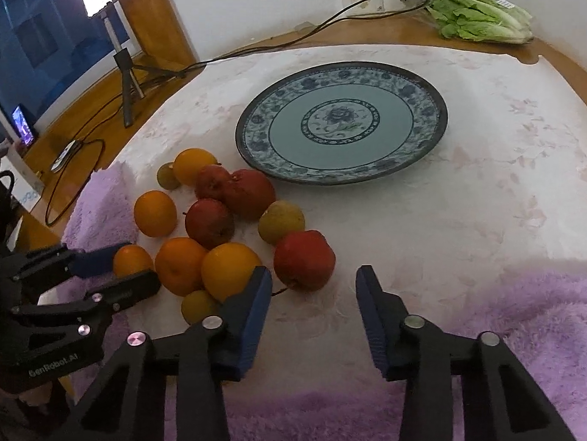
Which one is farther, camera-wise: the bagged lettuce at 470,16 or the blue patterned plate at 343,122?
The bagged lettuce.
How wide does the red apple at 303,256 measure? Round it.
3 cm.
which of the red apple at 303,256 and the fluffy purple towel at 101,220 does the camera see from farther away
The fluffy purple towel.
